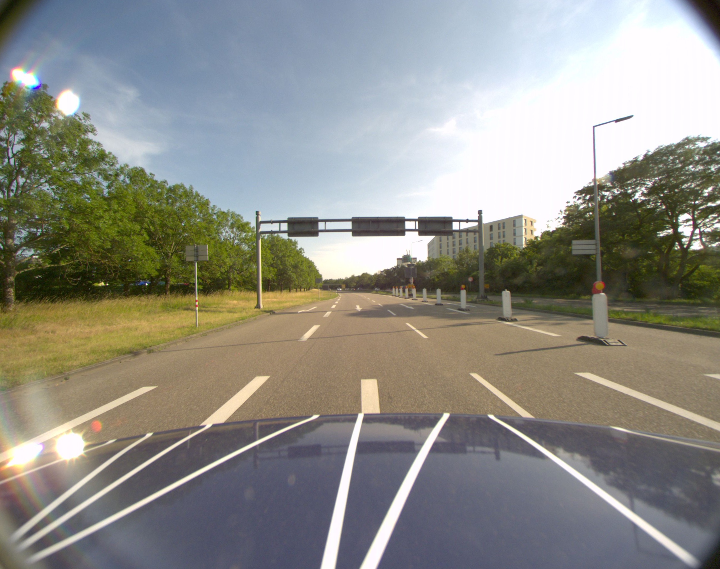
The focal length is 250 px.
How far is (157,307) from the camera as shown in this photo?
50.5 feet

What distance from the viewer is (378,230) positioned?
19457 millimetres

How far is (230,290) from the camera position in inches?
1235

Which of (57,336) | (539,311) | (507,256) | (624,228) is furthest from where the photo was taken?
(507,256)

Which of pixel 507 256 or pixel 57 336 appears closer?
pixel 57 336

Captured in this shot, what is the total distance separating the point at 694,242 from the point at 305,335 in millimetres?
33032

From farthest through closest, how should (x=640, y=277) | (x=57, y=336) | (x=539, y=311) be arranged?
(x=640, y=277) → (x=539, y=311) → (x=57, y=336)

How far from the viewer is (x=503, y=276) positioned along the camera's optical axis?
133ft

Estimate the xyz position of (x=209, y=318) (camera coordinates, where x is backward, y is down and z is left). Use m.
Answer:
(-14.12, 1.73, 8.50)

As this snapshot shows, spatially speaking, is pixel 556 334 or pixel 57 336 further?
pixel 57 336

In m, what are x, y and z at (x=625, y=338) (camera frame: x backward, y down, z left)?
(-7.07, 1.42, -7.39)

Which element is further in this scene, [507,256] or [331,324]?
[507,256]

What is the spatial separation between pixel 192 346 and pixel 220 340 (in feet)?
2.91

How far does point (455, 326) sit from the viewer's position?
9.99 meters

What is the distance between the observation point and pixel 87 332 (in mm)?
9799

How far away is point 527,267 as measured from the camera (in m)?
34.1

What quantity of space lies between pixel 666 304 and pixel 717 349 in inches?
711

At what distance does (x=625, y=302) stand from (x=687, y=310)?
19.1 feet

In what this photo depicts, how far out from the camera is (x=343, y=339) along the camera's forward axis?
8.02 meters

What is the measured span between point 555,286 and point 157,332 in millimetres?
42072

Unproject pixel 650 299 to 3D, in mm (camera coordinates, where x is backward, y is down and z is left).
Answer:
(-22065, 1064, -25269)

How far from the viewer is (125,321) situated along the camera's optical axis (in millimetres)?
11836

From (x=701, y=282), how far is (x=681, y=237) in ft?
25.1
